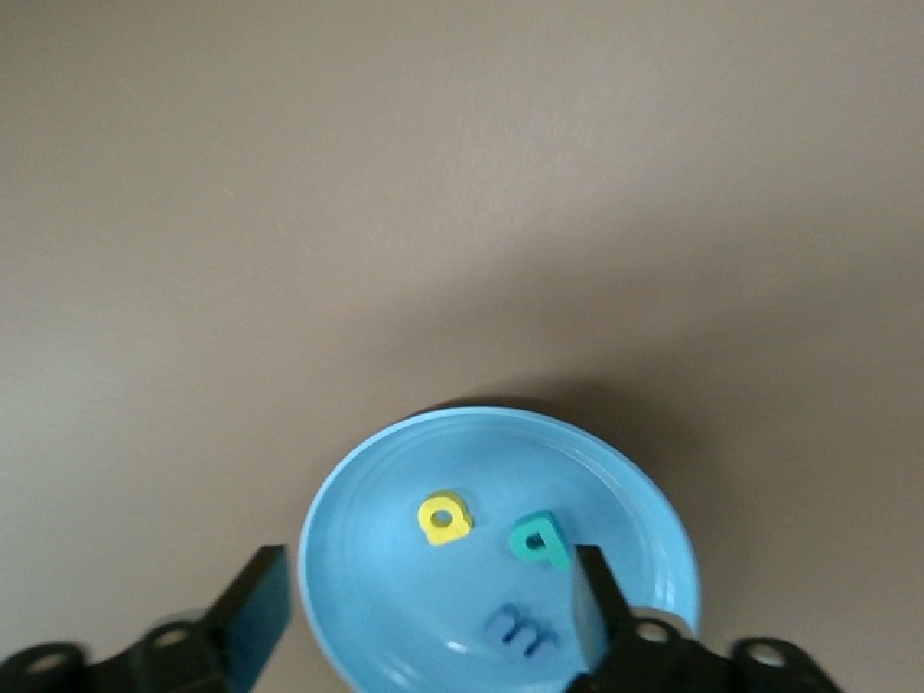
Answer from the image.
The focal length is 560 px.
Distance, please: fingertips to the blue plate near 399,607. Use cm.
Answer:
16.3 cm
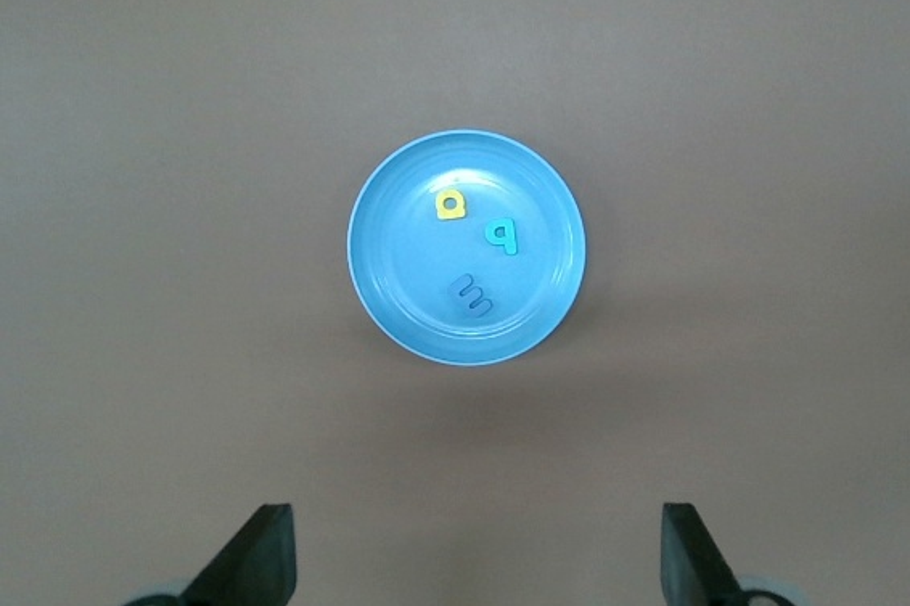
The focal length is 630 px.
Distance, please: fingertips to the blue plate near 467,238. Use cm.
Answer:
38.6 cm
